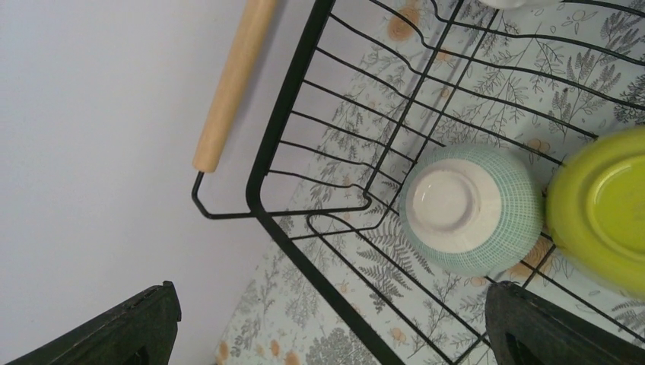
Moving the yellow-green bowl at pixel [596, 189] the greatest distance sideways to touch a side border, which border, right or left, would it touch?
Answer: left
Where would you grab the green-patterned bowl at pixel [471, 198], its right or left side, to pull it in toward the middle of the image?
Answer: left
